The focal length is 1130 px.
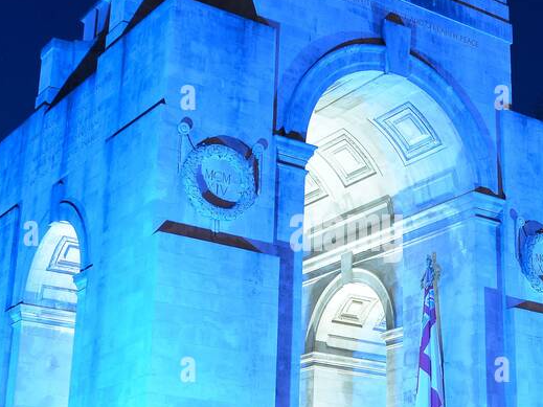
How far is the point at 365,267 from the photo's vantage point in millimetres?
26497

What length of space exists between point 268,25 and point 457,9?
548cm

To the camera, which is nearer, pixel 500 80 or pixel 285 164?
pixel 285 164

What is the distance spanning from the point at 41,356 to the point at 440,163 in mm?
9559

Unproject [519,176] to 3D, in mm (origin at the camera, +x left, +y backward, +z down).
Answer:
(-5377, -24365, -597)

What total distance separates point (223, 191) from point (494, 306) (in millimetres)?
6429

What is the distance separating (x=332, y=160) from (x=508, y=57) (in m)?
4.76

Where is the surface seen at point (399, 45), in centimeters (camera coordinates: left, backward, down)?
(-268, -2386, -330)

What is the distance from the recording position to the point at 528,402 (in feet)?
73.5

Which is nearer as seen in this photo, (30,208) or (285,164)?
(285,164)

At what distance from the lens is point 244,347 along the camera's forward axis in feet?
63.7

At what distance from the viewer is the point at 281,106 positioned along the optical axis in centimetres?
2174

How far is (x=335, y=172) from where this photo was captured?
27.3 metres

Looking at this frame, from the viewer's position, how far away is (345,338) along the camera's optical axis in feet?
98.2

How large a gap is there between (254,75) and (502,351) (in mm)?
7430

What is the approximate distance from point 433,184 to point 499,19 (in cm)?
438

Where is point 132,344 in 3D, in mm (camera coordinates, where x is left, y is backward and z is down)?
(2320, -18981, 2362)

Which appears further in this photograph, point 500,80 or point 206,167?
point 500,80

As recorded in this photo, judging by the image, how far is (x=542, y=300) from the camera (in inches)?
927

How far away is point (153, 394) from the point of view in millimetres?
18196

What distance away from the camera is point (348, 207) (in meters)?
27.5
